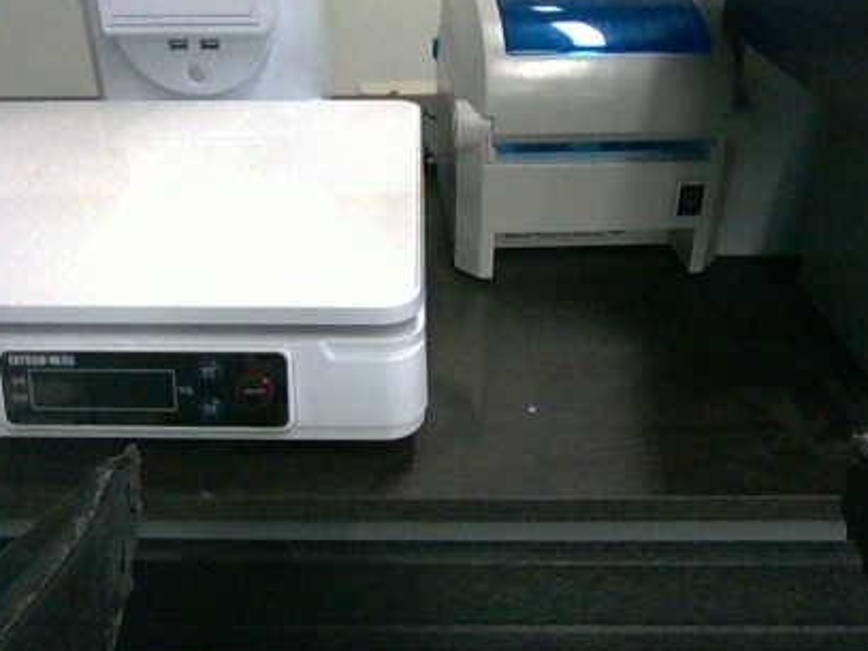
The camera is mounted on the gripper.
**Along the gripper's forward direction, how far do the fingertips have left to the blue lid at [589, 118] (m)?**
0.419m

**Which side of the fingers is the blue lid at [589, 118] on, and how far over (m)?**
0.094m to the right

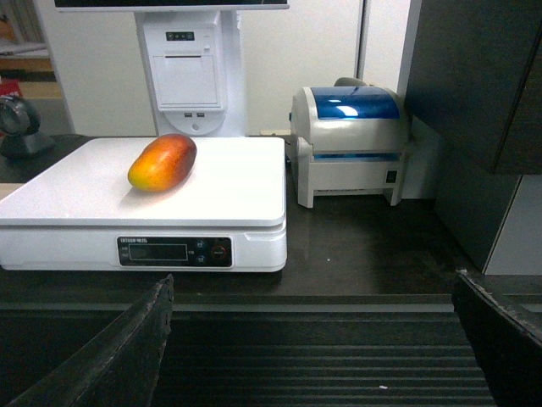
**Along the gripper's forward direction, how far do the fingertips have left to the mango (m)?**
0.304m

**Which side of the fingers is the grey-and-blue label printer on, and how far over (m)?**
0.090m to the right

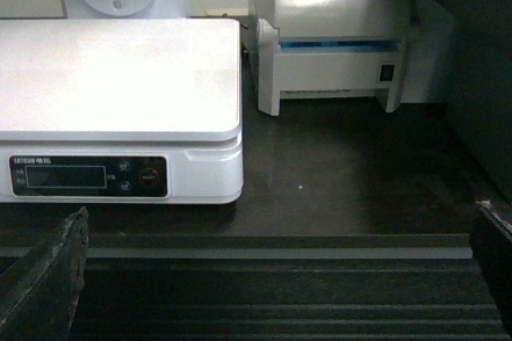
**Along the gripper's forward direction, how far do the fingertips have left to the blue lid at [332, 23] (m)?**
0.419m

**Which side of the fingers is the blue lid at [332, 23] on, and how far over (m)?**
0.093m to the right

